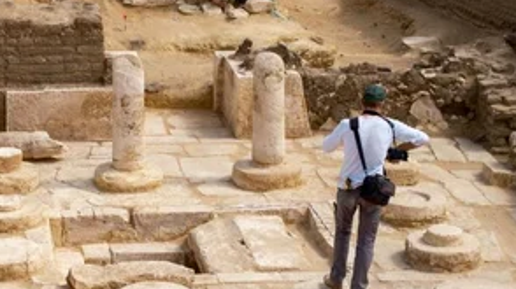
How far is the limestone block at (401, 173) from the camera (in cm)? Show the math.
Opposite edges: (385, 173), (421, 173)
Actual span ≈ 36.5 cm
Span in the image = 421 - 385 = 36 px
Focal length ≈ 1240 px
Distance = focal length * actual span / span in the image = 1240 * 36.5 / 36 = 1257.2 cm
